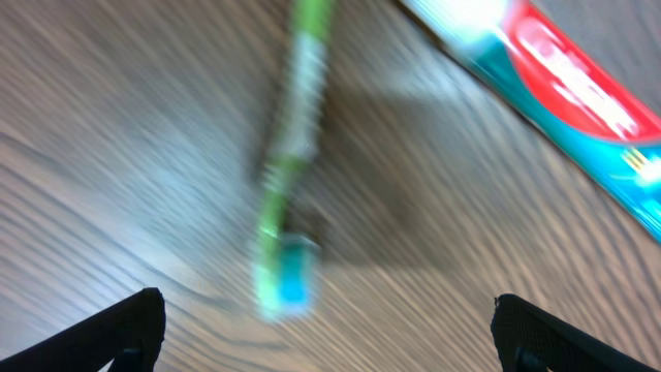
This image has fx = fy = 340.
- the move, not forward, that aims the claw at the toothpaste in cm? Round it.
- Right: 5 cm; up: 7 cm.
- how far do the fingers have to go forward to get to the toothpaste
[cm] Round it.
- 3 cm.
